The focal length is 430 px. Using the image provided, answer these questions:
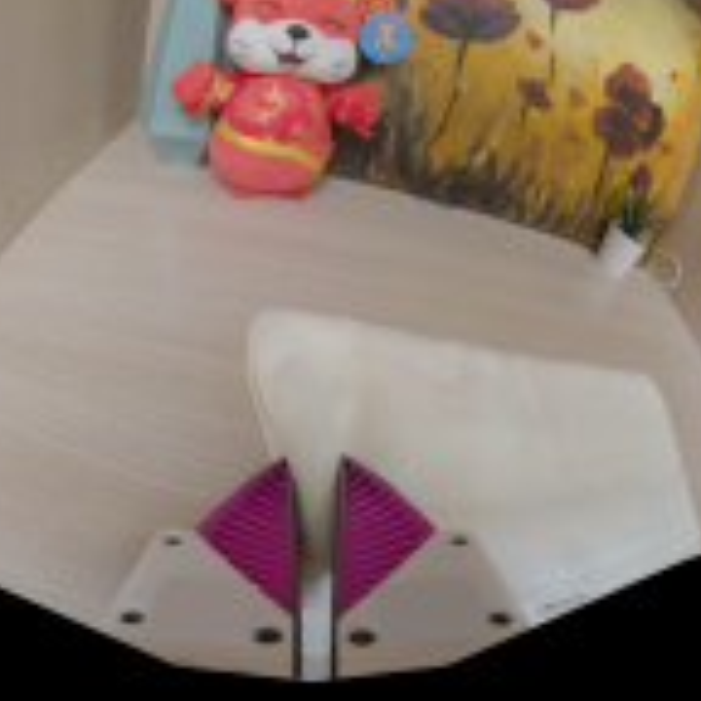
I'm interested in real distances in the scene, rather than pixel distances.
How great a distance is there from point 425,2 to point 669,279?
481 millimetres

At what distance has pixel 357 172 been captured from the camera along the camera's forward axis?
15.79 inches

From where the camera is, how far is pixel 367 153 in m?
0.388

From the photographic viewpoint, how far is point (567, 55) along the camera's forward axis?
32.3 cm

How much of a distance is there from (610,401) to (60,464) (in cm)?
34.3

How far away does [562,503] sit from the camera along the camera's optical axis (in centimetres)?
23.8

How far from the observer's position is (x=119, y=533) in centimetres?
15.5

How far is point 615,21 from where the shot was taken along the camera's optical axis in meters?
0.288

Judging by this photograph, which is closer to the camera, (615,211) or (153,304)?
(153,304)

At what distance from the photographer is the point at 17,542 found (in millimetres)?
130

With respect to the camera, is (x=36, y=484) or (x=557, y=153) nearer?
(x=36, y=484)

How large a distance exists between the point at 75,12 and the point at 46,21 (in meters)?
0.044

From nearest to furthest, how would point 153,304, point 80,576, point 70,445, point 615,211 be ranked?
point 80,576, point 70,445, point 153,304, point 615,211

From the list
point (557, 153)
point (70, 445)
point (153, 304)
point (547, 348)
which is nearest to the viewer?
point (70, 445)

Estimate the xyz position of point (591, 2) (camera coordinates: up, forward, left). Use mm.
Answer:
(355, 277, -278)

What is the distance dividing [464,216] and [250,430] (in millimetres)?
333

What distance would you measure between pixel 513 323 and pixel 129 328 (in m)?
0.278

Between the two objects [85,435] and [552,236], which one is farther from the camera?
[552,236]

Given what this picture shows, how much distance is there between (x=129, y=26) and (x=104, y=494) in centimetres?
43.3

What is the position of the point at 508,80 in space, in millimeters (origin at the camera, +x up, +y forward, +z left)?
(263, 344, -168)

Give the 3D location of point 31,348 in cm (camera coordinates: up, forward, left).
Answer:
(-0.5, 19.5, 18.1)

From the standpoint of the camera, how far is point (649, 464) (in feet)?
0.886

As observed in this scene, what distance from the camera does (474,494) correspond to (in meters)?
0.232
